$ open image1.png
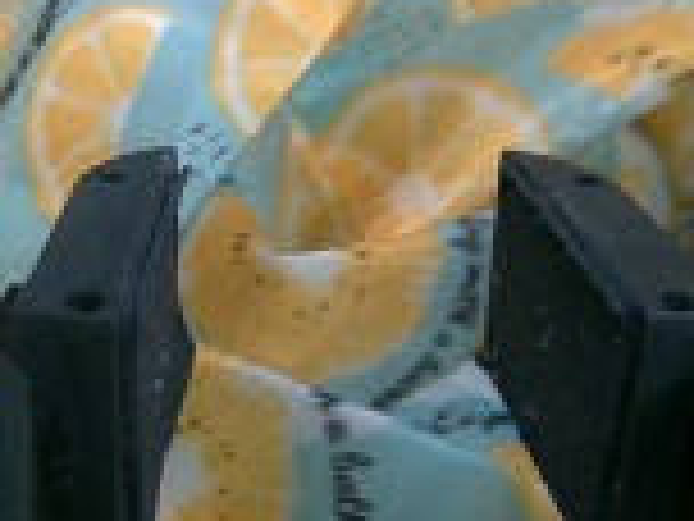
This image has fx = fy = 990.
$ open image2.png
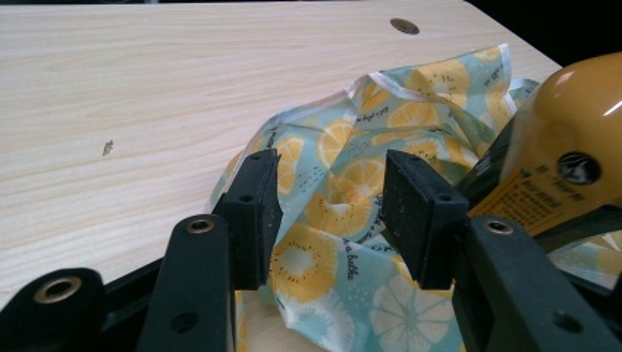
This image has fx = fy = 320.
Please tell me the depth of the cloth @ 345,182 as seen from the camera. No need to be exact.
roughly 211 millimeters
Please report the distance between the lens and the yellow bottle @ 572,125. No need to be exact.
roughly 99 millimeters
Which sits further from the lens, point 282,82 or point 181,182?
point 282,82
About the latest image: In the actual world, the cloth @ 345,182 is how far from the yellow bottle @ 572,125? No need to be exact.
roughly 128 millimeters
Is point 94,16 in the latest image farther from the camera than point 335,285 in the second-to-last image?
yes
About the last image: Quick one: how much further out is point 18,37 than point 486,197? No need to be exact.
roughly 170 millimeters
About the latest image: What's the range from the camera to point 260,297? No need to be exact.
roughly 199 millimeters
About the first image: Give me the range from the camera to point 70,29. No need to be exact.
roughly 143 millimeters
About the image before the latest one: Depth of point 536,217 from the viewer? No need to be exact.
roughly 98 millimeters
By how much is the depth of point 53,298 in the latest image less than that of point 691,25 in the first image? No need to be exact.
118 millimeters
